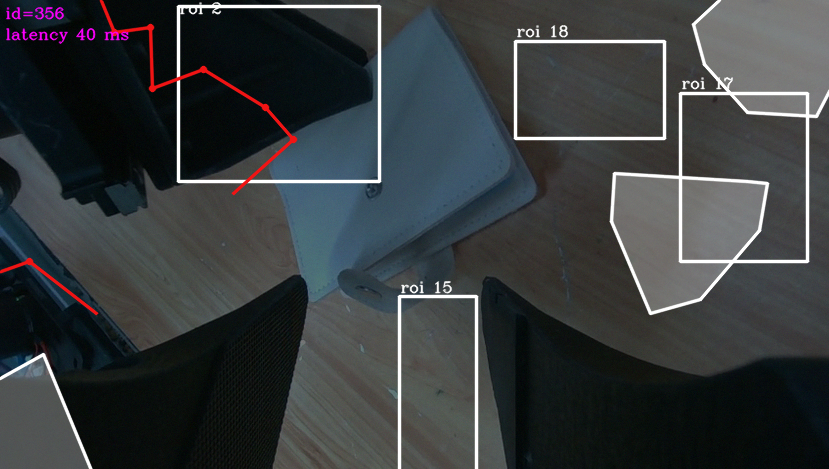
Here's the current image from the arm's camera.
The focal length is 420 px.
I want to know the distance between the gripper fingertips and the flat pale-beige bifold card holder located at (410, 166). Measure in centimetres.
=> Approx. 4.4 cm.
